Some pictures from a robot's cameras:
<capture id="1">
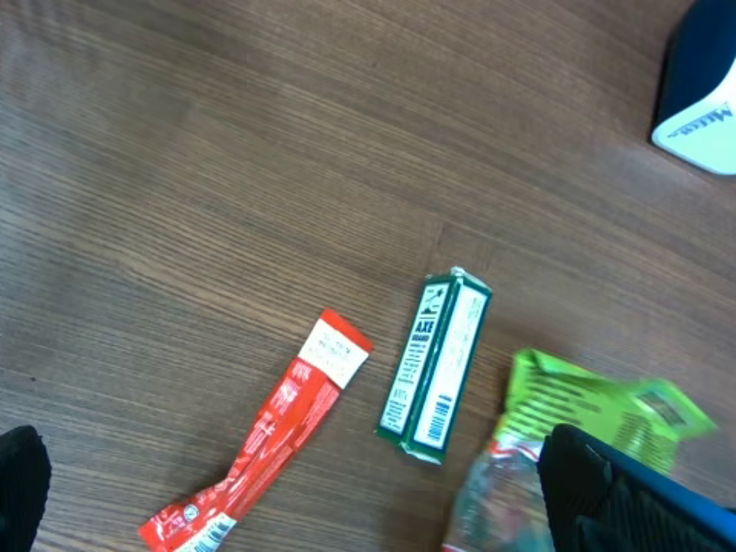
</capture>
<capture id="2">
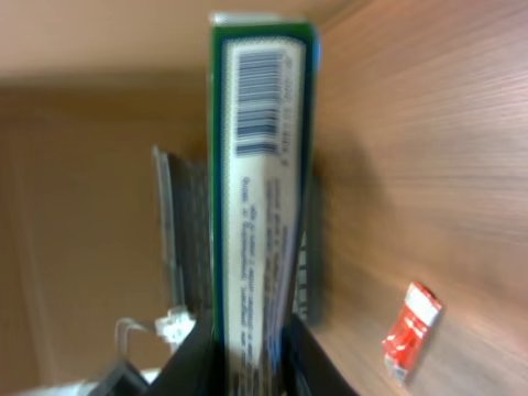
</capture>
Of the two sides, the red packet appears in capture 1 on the left.
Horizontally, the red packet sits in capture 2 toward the right.
